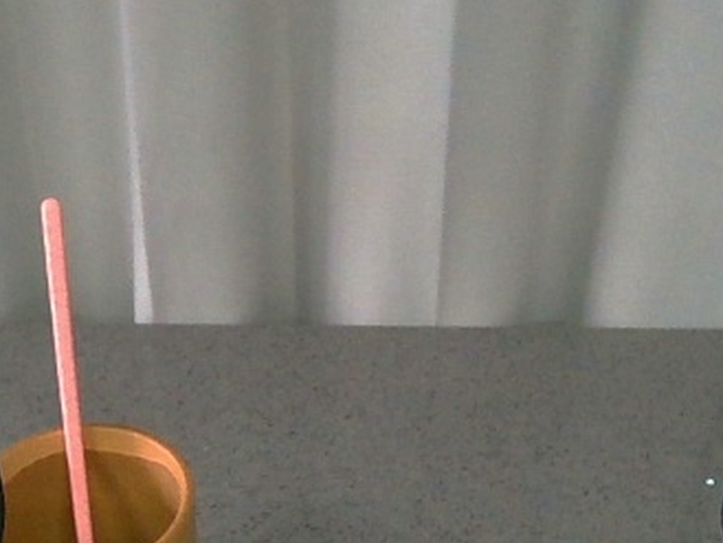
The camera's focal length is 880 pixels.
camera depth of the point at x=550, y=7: 55.9 cm
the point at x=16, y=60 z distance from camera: 57.0 cm
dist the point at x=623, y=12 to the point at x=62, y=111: 37.5 cm
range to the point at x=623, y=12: 56.9 cm
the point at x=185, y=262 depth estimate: 62.7 cm
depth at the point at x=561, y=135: 60.9 cm
